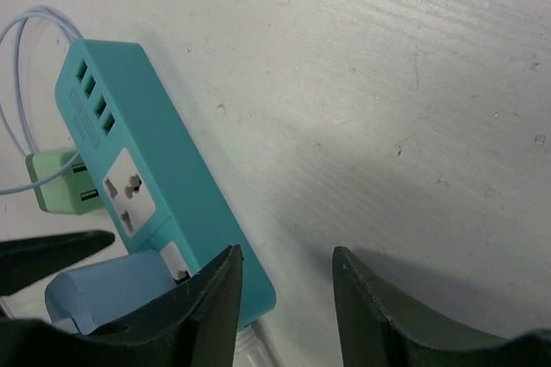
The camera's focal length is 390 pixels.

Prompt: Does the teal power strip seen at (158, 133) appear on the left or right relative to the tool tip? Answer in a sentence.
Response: Pretty sure it's left.

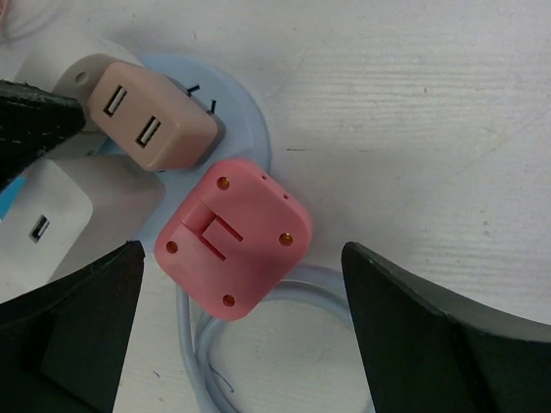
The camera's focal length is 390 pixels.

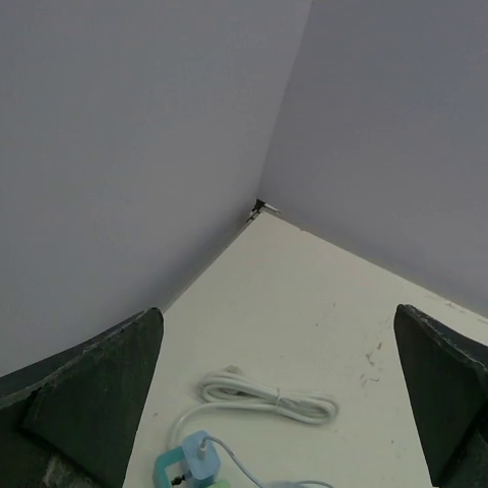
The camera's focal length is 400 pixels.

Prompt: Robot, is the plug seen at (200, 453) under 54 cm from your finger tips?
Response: Yes

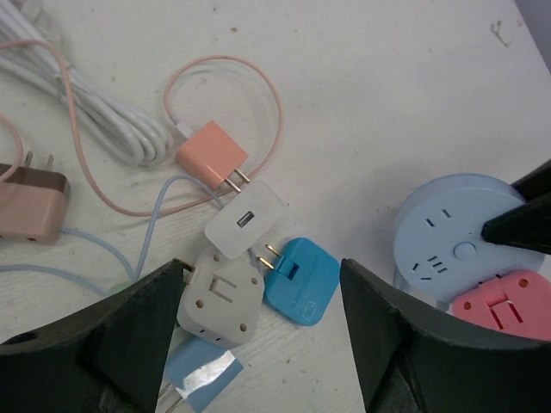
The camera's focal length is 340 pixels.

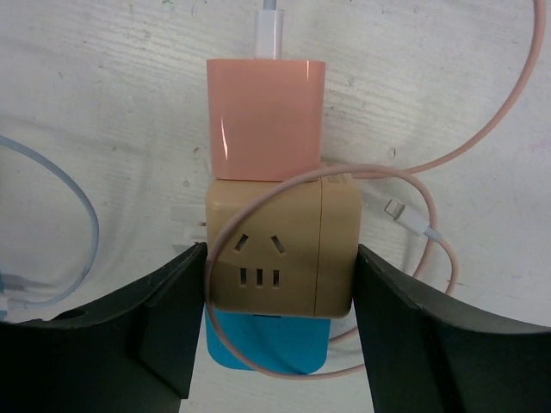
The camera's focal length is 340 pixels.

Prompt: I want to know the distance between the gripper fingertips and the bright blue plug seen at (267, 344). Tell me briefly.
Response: 5.7 cm, roughly.

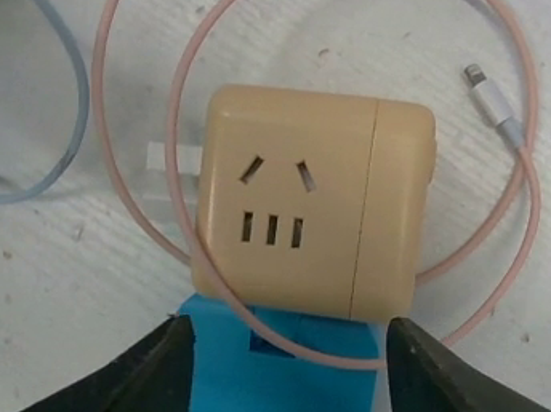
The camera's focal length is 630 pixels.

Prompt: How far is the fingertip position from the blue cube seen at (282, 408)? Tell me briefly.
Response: About 5.3 cm.

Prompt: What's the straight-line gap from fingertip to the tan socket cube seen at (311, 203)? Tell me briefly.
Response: Approximately 3.2 cm.

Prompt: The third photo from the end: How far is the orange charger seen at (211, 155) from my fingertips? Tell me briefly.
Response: 14.0 cm.

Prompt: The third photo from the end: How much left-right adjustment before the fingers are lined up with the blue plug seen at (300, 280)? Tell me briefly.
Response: Approximately 2.4 cm right.

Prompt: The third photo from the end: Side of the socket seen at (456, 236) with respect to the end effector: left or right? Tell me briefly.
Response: The socket seen at (456, 236)? right.

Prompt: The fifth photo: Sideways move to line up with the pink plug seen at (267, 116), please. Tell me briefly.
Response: About 0.4 cm left, I think.

